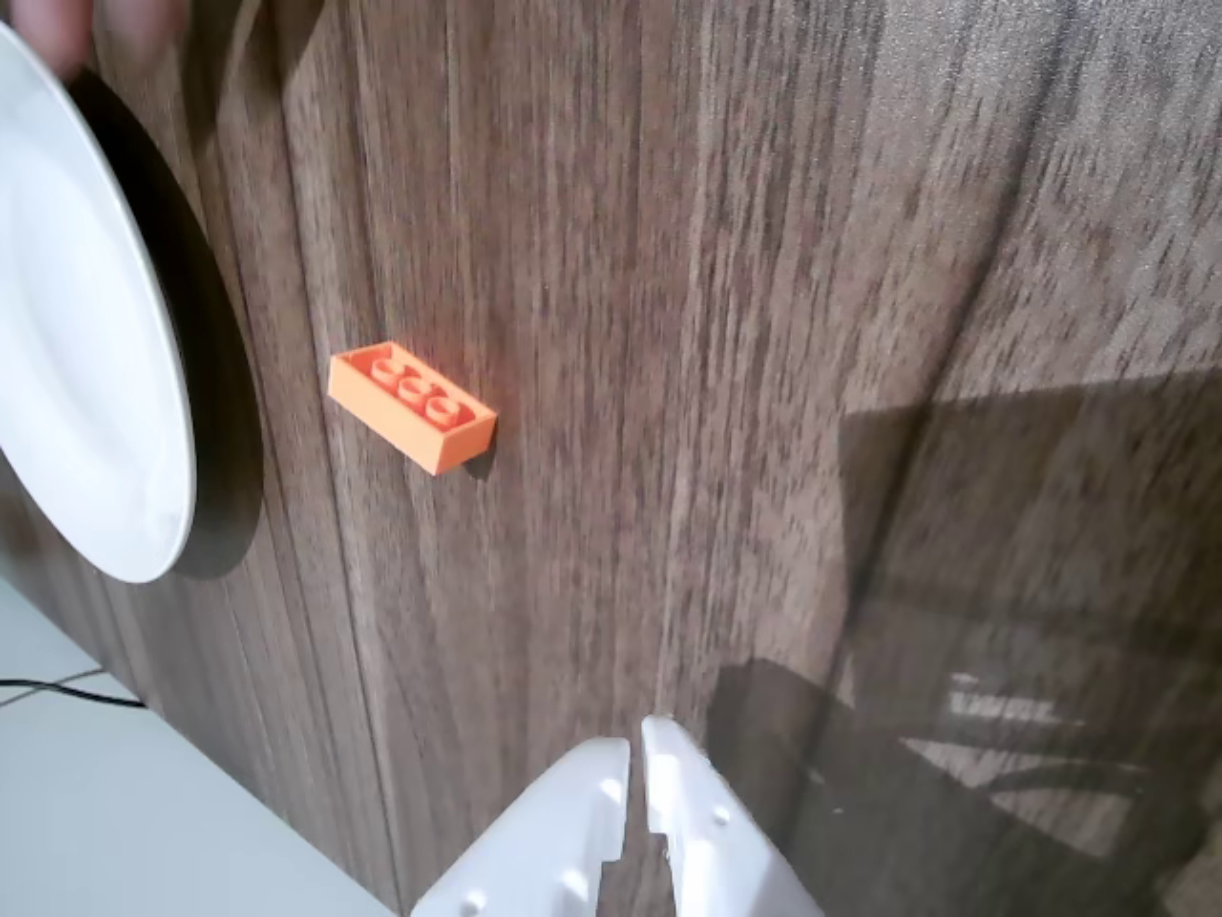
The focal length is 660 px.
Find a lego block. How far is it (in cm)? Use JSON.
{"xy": [384, 383], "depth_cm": 15.1}
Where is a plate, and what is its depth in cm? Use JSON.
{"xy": [96, 409], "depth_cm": 25.9}
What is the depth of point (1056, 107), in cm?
7.9
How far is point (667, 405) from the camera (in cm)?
12.4
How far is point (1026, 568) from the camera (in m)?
0.099
